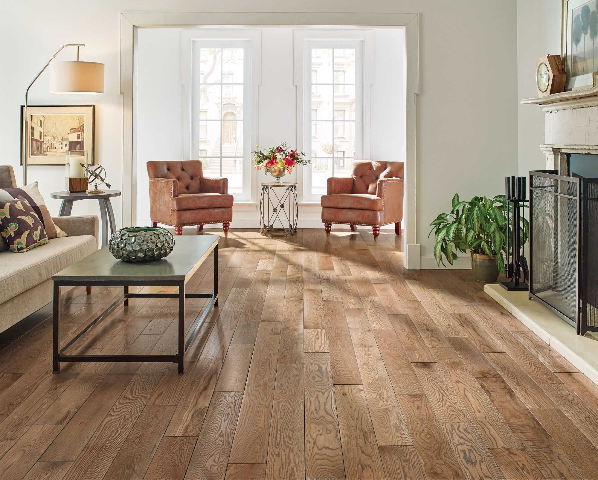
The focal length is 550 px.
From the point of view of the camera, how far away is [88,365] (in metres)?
2.71

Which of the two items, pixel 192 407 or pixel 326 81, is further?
pixel 326 81

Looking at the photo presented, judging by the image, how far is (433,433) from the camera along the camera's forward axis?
2.03 meters

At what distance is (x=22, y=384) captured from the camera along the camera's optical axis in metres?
2.46

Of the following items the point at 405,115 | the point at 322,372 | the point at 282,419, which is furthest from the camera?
the point at 405,115

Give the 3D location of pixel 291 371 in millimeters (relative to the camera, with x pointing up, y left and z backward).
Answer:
(-632, 34, -2629)

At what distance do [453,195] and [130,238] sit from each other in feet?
10.2

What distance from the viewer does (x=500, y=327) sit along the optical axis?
330 cm

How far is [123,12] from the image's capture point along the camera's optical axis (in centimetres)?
484

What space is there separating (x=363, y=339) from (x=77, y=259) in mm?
1994

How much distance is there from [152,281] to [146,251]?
325 mm

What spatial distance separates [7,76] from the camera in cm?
508

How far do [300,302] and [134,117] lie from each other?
8.04 ft

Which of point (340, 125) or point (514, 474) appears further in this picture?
point (340, 125)

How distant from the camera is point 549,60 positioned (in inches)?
141

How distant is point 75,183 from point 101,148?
0.56 metres

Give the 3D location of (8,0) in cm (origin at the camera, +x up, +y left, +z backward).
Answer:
(217, 263, -498)

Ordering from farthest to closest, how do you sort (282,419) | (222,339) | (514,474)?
(222,339)
(282,419)
(514,474)

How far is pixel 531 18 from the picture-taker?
4402 millimetres

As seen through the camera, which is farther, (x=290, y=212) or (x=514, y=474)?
(x=290, y=212)

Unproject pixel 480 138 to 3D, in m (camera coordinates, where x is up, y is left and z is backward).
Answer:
(0.90, -1.60, -4.87)

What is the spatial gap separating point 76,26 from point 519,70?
3.93 m

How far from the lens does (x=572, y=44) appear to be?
3.54 metres
